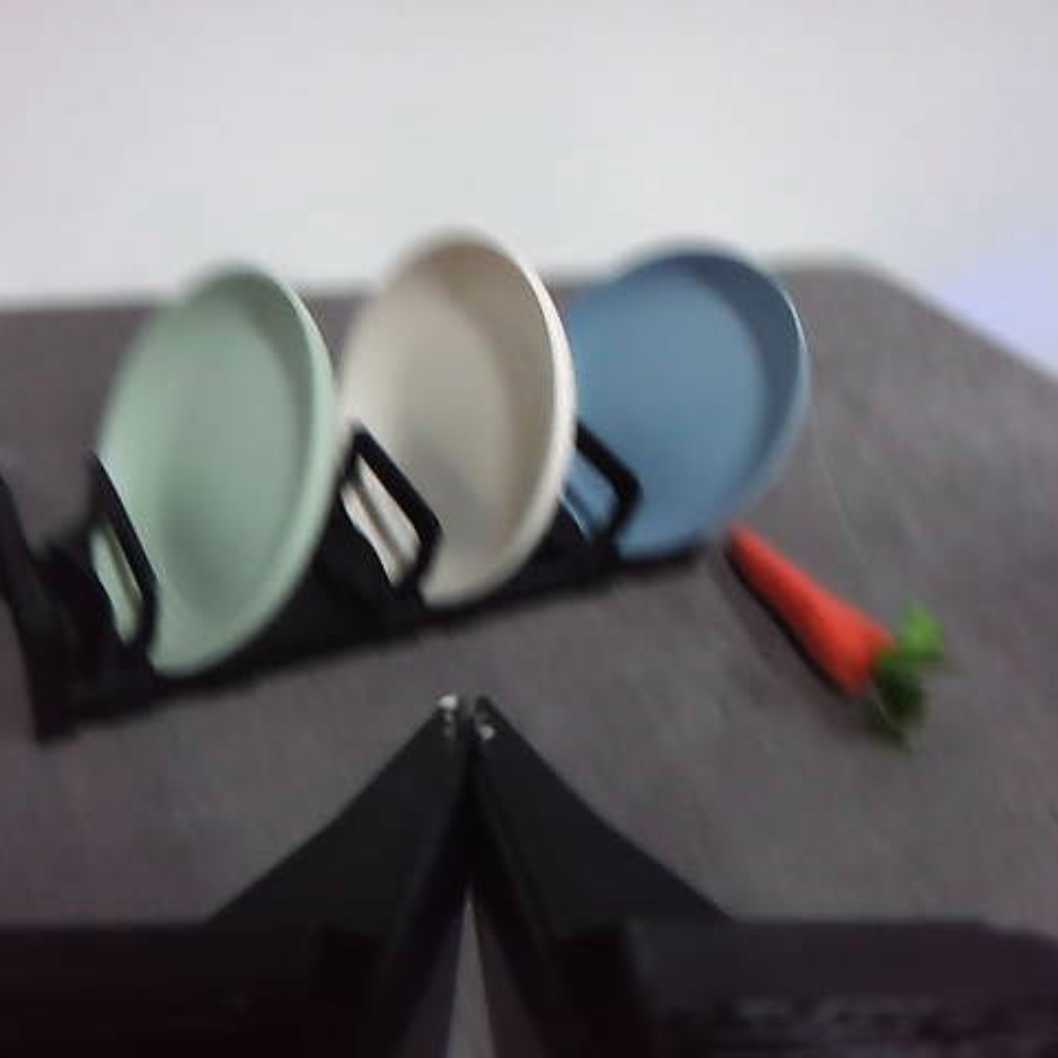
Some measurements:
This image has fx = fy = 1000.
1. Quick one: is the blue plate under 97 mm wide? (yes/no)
no
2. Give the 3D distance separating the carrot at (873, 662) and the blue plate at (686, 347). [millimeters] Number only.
217
